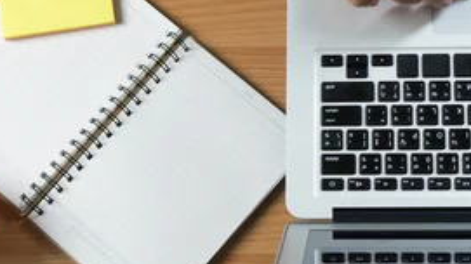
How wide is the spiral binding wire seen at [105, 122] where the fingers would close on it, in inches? around 0.8 inches
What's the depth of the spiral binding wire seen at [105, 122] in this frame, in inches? around 48.8 inches
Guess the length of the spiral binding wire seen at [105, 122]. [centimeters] around 21.9 centimeters
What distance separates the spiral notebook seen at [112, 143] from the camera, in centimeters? around 123.7 centimeters
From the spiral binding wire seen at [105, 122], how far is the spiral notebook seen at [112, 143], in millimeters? around 20 millimeters
